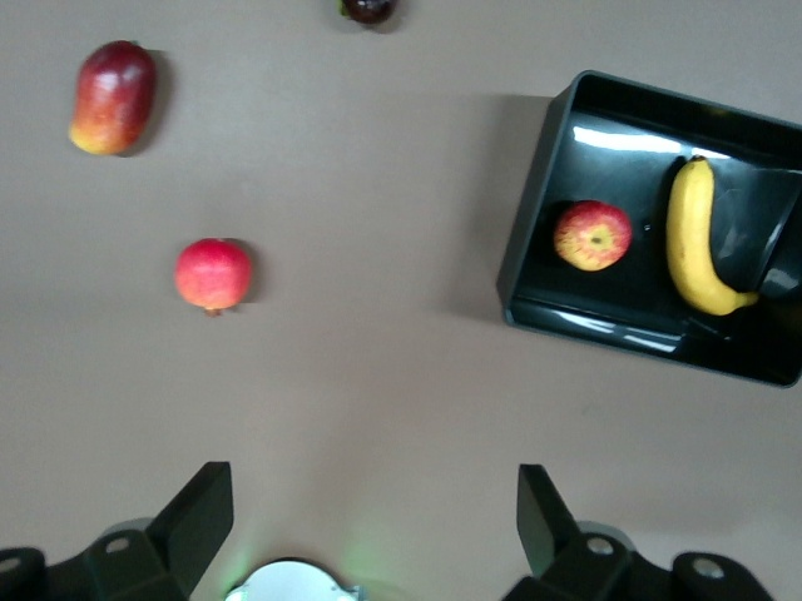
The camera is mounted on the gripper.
Q1. How wide must the gripper open to fit around the pomegranate? Use centimetres. Leave out the unit.
A1. 7.8

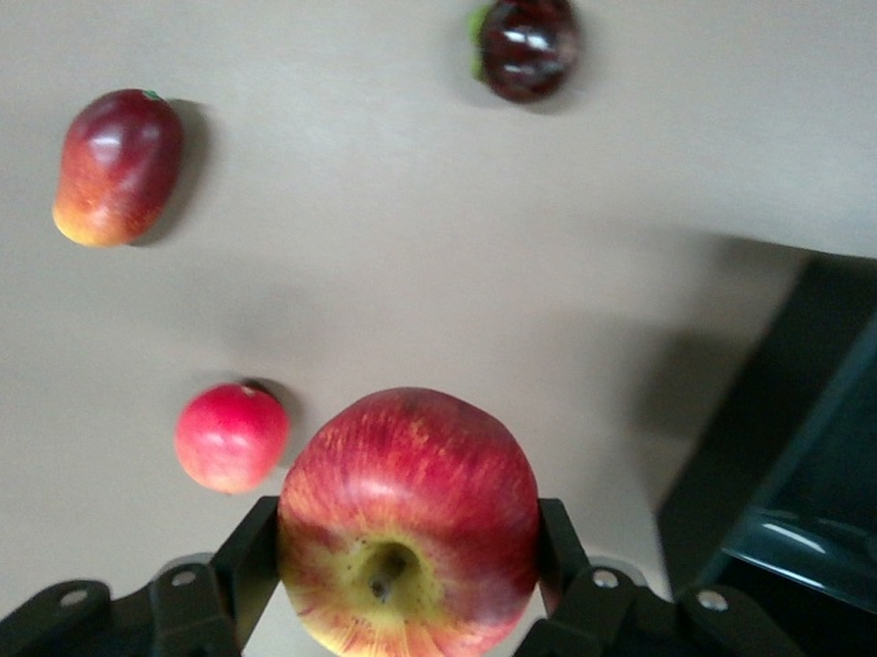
Q2. How wide must the gripper open to fit around the small plain red fruit at <230, 434>? Use centimetres. Leave out the unit.
A2. 7.5

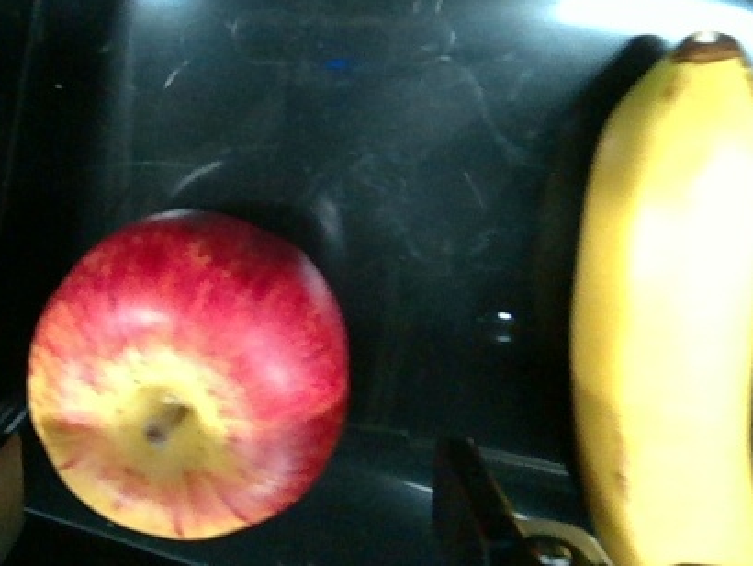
Q3. How wide must the gripper open to fit around the apple? Use centimetres. Leave out the unit.
A3. 7.0

